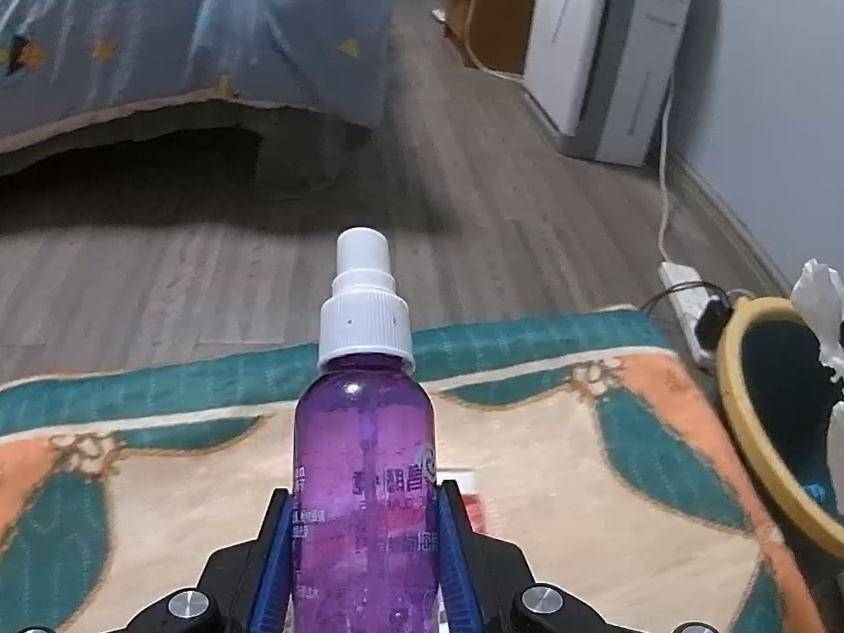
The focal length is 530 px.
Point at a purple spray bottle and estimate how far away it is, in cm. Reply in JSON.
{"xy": [365, 555], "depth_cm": 9.9}
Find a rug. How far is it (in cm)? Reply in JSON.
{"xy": [590, 454], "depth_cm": 30.5}
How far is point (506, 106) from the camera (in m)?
1.310
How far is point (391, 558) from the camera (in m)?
0.099
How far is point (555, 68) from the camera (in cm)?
108.1
